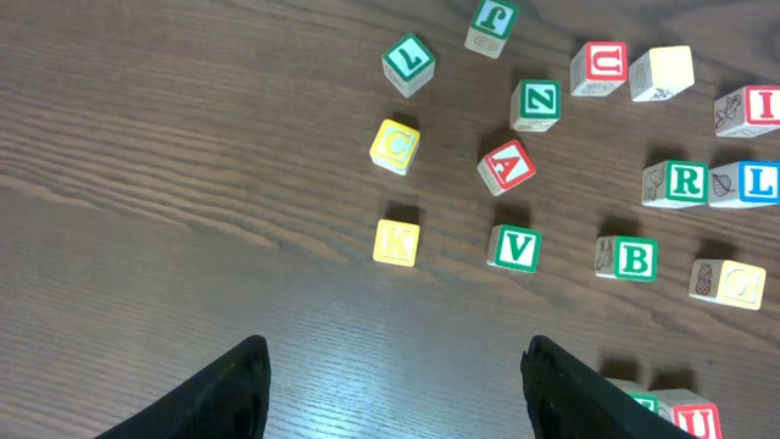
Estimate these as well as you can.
If the gripper drifted off the red-lettered cube at pixel (505, 168) and ended up over the small wooden cube at pixel (662, 68), which way did it drift, right or left?

right

In pixel coordinates, is x of the yellow cube at pixel (394, 245) minus x of the small wooden cube at pixel (662, 68) positive or negative?

negative

In a top-to-bottom list of what's in the photo, would the yellow cube at pixel (394, 245) be placed after the small wooden cube at pixel (662, 68)?

yes

